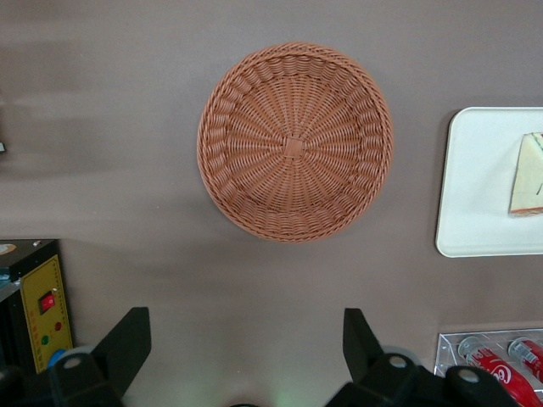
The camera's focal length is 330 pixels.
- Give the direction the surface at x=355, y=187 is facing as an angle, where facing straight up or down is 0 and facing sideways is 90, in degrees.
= 51
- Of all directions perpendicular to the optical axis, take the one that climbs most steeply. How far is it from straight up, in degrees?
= 76
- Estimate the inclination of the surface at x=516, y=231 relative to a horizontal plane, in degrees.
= 0
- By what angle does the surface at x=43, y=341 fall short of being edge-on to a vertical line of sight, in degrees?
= 1
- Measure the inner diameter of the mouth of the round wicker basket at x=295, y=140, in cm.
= 27.4
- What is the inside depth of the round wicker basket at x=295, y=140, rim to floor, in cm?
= 4.9
